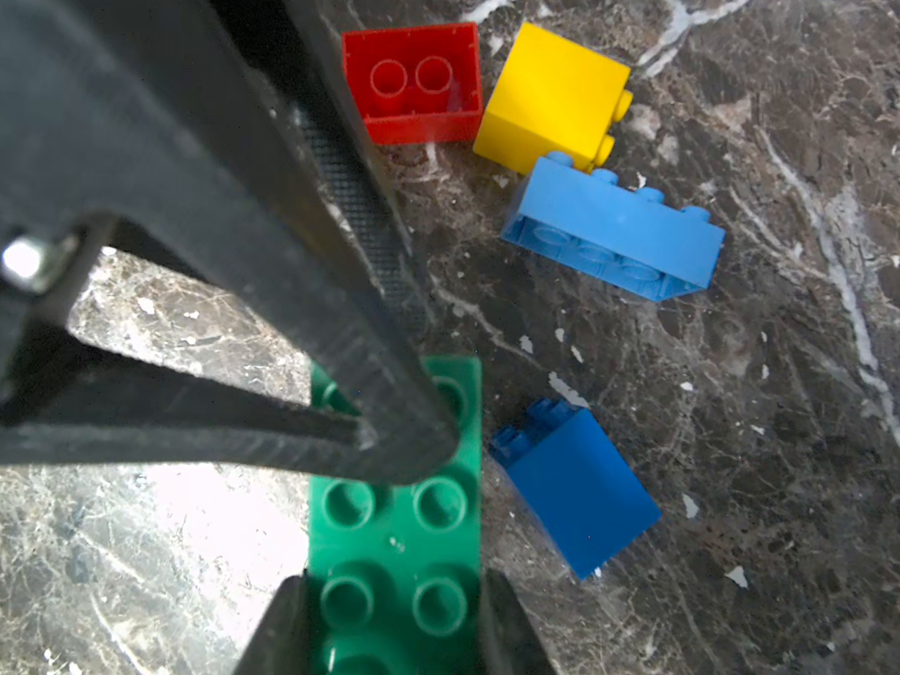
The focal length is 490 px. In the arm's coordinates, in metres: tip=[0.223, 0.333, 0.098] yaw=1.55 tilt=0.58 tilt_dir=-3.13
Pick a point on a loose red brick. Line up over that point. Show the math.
Loose red brick: at (417, 83)
Spot straight below the gripper: (387, 599)
Error right in the image ≈ 0.007 m
Error up in the image ≈ 0.136 m
Image right, in the arm's axes = (cos(yaw), sin(yaw)) = (cos(1.55), sin(1.55)) = (0.021, 1.000)
Image up, in the arm's axes = (-sin(yaw), cos(yaw)) = (-1.000, 0.021)
Move = error right × image right + error up × image up = 0.007 × (0.021, 1.000) + 0.136 × (-1.000, 0.021) = (-0.136, 0.010) m
New position = tip + move = (0.223, 0.333) + (-0.136, 0.010) = (0.087, 0.343) m
Length of the move = √((-0.136)² + 0.010²) = 0.136 m
Lined up already (within 0.02 m)? 0.136 ≥ 0.02, so no
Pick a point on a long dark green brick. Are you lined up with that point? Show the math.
Long dark green brick: at (397, 552)
Spot straight below the gripper: (387, 599)
Error right in the image ≈ 0.002 m
Error up in the image ≈ 0.010 m
Image right, in the arm's axes = (cos(yaw), sin(yaw)) = (cos(1.55), sin(1.55)) = (0.021, 1.000)
Image up, in the arm's axes = (-sin(yaw), cos(yaw)) = (-1.000, 0.021)
Move = error right × image right + error up × image up = 0.002 × (0.021, 1.000) + 0.010 × (-1.000, 0.021) = (-0.010, 0.002) m
New position = tip + move = (0.223, 0.333) + (-0.010, 0.002) = (0.213, 0.335) m
Length of the move = √((-0.010)² + 0.002²) = 0.010 m
Lined up (within 0.02 m)? 0.010 < 0.02, so yes
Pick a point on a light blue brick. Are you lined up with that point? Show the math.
Light blue brick: at (614, 233)
Spot straight below the gripper: (387, 599)
Error right in the image ≈ 0.070 m
Error up in the image ≈ 0.083 m
Image right, in the arm's axes = (cos(yaw), sin(yaw)) = (cos(1.55), sin(1.55)) = (0.021, 1.000)
Image up, in the arm's axes = (-sin(yaw), cos(yaw)) = (-1.000, 0.021)
Move = error right × image right + error up × image up = 0.070 × (0.021, 1.000) + 0.083 × (-1.000, 0.021) = (-0.082, 0.072) m
New position = tip + move = (0.223, 0.333) + (-0.082, 0.072) = (0.141, 0.405) m
Length of the move = √((-0.082)² + 0.072²) = 0.109 m
Lined up (within 0.02 m)? 0.109 ≥ 0.02, so no
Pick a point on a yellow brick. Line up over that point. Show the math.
Yellow brick: at (549, 95)
Spot straight below the gripper: (387, 599)
Error right in the image ≈ 0.050 m
Error up in the image ≈ 0.127 m
Image right, in the arm's axes = (cos(yaw), sin(yaw)) = (cos(1.55), sin(1.55)) = (0.021, 1.000)
Image up, in the arm's axes = (-sin(yaw), cos(yaw)) = (-1.000, 0.021)
Move = error right × image right + error up × image up = 0.050 × (0.021, 1.000) + 0.127 × (-1.000, 0.021) = (-0.126, 0.053) m
New position = tip + move = (0.223, 0.333) + (-0.126, 0.053) = (0.097, 0.386) m
Length of the move = √((-0.126)² + 0.053²) = 0.137 m
Lined up already (within 0.02 m)? 0.137 ≥ 0.02, so no
